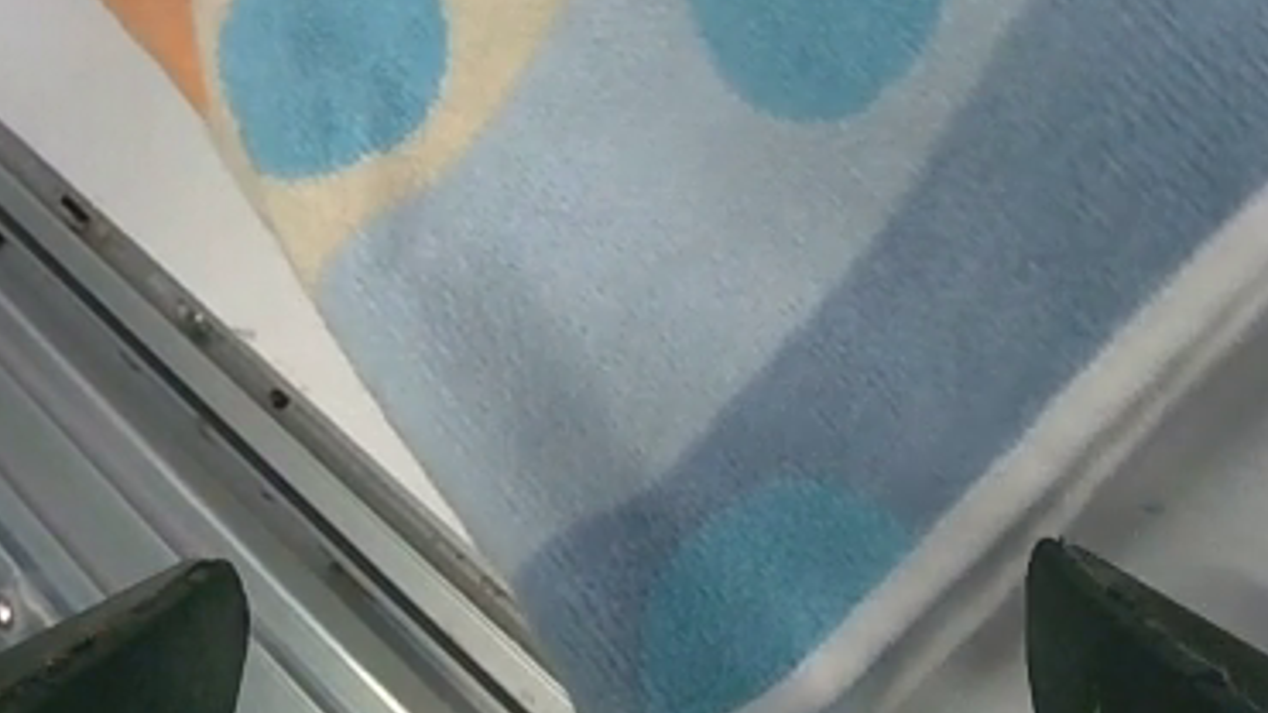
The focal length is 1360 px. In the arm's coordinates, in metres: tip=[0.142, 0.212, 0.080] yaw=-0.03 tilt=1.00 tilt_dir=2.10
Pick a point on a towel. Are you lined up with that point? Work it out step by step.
Towel: at (776, 159)
Where the gripper would land if it went straight down: (852, 527)
Gap right in the image ≈ -0.015 m
Gap up in the image ≈ 0.051 m
Image right, in the arm's axes = (cos(yaw), sin(yaw)) = (cos(-0.03), sin(-0.03)) = (1.000, -0.030)
Image up, in the arm's axes = (-sin(yaw), cos(yaw)) = (0.030, 1.000)
Move = gap right · image right + gap up · image up = -0.015 · (1.000, -0.030) + 0.051 · (0.030, 1.000) = (-0.013, 0.051) m
Goal = tip + move = (0.142, 0.212) + (-0.013, 0.051) = (0.129, 0.263) m
Distance to move = √((-0.013)² + 0.051²) = 0.053 m
Lined up (within 0.02 m)? 0.053 ≥ 0.02, so no
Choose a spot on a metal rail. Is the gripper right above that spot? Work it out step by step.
Metal rail: at (265, 711)
Where the gripper would land if it went straight down: (852, 527)
Gap right in the image ≈ -0.159 m
Gap up in the image ≈ -0.058 m
Image right, in the arm's axes = (cos(yaw), sin(yaw)) = (cos(-0.03), sin(-0.03)) = (1.000, -0.030)
Image up, in the arm's axes = (-sin(yaw), cos(yaw)) = (0.030, 1.000)
Move = gap right · image right + gap up · image up = -0.159 · (1.000, -0.030) + (-0.058) · (0.030, 1.000) = (-0.161, -0.053) m
Goal = tip + move = (0.142, 0.212) + (-0.161, -0.053) = (-0.019, 0.159) m
Distance to move = √((-0.161)² + (-0.053)²) = 0.169 m
Lined up (within 0.02 m)? 0.169 ≥ 0.02, so no
